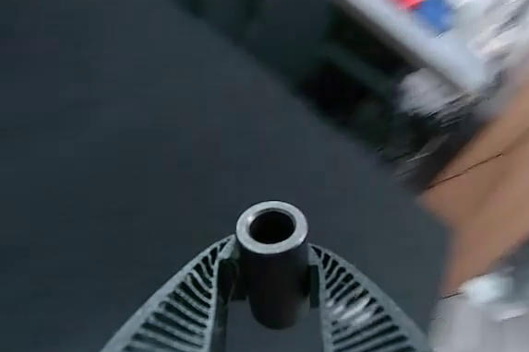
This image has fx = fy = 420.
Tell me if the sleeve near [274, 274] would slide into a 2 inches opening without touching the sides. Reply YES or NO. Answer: YES
